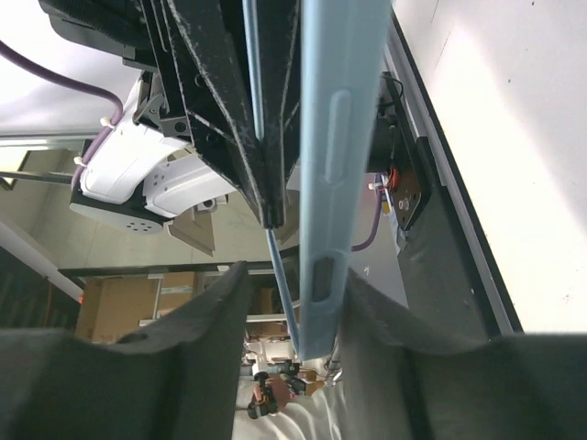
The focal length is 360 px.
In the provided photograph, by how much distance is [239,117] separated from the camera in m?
0.131

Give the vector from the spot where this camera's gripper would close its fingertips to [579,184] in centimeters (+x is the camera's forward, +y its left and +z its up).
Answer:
(1.9, -14.0, 3.4)

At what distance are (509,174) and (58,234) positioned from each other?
3417 mm

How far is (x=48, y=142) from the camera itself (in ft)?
2.589

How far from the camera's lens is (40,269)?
8.882ft

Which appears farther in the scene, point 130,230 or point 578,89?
point 130,230

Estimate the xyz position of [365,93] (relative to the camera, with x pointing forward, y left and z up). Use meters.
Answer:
(0.063, -0.013, 0.022)

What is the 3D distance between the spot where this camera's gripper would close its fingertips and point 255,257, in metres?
2.713

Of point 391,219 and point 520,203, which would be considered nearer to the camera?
point 520,203

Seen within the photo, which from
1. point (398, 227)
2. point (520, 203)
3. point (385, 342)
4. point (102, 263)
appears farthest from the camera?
point (102, 263)

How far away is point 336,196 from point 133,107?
10.87 inches

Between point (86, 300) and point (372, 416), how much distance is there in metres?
3.261

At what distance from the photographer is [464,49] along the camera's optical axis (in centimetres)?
26.8

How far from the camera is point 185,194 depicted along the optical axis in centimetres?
43.9

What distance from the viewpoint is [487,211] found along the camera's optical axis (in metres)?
0.245

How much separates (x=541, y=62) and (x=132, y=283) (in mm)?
3068

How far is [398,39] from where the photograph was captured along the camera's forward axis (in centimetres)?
41.7

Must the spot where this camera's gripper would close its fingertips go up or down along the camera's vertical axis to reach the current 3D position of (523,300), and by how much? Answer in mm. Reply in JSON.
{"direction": "down", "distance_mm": 31}

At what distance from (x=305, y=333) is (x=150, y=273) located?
2993 mm

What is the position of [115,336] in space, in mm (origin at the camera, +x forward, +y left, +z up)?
(2683, 1346, -892)

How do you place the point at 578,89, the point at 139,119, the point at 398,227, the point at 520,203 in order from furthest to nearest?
the point at 398,227, the point at 139,119, the point at 520,203, the point at 578,89

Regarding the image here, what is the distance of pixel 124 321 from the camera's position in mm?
2729

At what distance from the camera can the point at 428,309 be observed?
33.9 centimetres

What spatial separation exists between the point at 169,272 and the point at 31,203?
51.52 inches

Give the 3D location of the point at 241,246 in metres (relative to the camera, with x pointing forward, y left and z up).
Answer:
(2.877, 0.408, -0.210)

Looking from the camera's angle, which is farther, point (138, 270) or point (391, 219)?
point (138, 270)

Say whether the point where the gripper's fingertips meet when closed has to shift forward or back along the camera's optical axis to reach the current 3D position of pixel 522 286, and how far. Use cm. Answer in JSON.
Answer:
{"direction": "forward", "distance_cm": 6.1}
